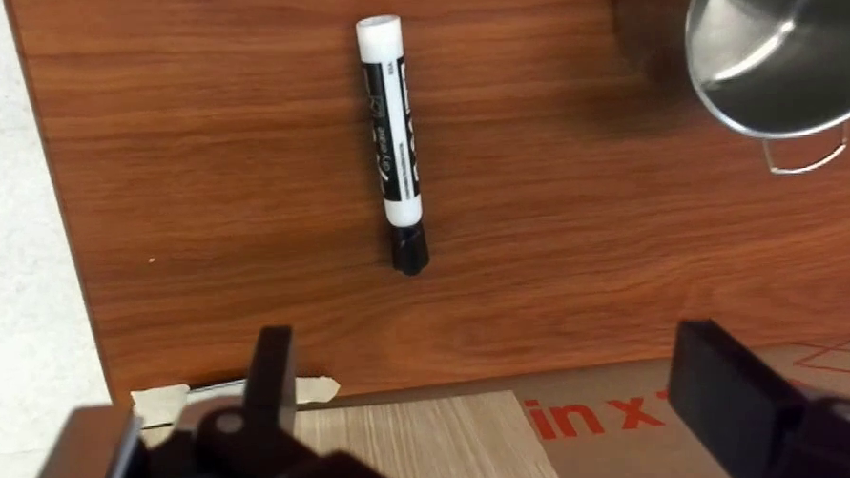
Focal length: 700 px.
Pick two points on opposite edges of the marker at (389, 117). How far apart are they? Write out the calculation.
Physical span ≈ 11.6 cm
Edges: (377, 16), (408, 274)
Span in the image = √((408 − 377)² + (274 − 16)²) = 260 px
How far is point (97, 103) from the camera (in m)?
0.29
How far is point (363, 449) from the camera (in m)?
0.36
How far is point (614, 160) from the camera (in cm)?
33.3
